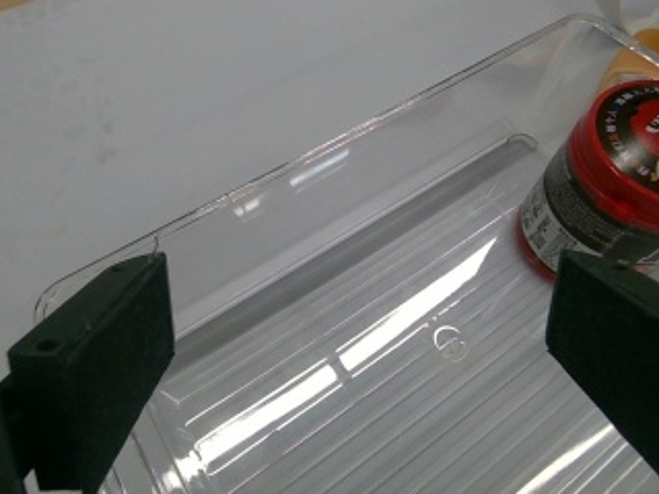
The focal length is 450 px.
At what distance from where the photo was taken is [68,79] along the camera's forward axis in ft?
0.964

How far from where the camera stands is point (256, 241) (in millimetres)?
233

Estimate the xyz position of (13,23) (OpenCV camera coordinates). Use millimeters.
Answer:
(-236, -167, 322)

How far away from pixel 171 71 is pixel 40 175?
109mm

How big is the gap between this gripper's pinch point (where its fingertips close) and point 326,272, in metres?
0.111

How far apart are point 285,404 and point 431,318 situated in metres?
0.078

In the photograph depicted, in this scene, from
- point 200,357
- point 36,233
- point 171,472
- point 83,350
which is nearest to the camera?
point 83,350

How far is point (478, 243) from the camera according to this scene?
0.234 m

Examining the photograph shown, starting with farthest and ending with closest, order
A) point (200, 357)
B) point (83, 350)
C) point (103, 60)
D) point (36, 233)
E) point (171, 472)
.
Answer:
point (103, 60)
point (36, 233)
point (200, 357)
point (171, 472)
point (83, 350)

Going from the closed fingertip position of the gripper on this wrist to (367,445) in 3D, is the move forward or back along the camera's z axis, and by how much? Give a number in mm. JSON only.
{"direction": "forward", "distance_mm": 71}

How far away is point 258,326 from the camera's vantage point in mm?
210

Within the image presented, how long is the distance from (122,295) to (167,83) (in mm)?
255

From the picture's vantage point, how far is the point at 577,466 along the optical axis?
18.3 cm

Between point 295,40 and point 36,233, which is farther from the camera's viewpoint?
point 295,40

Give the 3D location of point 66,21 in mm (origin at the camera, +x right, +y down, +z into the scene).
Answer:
(-196, -168, 323)

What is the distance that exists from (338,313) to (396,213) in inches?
2.59

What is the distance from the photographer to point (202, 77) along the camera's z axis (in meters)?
0.295

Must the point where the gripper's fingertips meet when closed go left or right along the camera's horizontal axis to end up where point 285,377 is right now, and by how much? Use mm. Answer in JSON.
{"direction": "left", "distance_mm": 25}

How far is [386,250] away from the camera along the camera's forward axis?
0.231 m

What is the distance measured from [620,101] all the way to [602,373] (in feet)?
0.480

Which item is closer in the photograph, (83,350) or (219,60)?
(83,350)

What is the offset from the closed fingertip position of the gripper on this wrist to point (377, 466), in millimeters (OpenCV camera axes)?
(14, 81, 67)

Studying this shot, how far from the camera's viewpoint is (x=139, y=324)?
8.1 cm

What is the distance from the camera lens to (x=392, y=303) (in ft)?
0.710

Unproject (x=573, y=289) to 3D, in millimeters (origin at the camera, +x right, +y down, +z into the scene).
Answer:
(40, 7, 74)

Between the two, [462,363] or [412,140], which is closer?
[462,363]

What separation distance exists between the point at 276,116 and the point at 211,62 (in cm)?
7.0
